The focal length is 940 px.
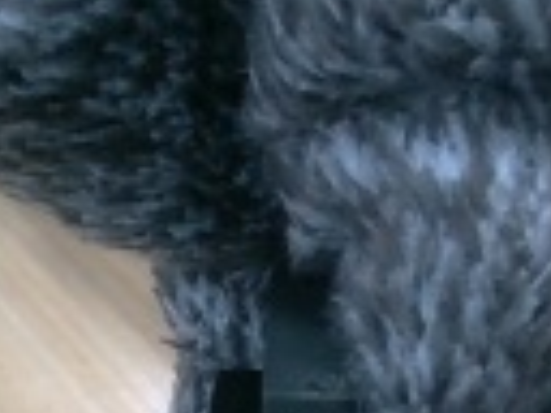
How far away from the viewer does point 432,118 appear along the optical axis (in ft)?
0.251

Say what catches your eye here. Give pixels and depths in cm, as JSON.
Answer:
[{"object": "fuzzy grey fabric scarf", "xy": [432, 182], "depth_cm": 7.5}]

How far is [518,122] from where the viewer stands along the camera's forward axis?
0.247 ft

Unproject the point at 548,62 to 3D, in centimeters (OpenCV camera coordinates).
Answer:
(2.1, -1.1, 7.3)

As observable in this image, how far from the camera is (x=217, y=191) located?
9.4 centimetres

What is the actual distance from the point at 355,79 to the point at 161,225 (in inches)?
1.12

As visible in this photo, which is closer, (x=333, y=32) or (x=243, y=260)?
(x=333, y=32)

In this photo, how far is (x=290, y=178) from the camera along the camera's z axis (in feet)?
0.277

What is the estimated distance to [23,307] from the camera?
258 millimetres

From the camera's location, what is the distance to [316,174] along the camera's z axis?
82mm

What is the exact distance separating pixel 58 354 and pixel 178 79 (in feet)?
0.568

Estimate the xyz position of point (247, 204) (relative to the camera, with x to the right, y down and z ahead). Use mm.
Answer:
(-3, 0, 95)

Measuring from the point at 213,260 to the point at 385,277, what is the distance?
27mm

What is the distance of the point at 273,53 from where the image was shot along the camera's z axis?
8.1 cm

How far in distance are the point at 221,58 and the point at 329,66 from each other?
0.014m

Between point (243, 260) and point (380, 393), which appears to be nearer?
point (380, 393)

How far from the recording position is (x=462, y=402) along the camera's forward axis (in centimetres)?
7.3
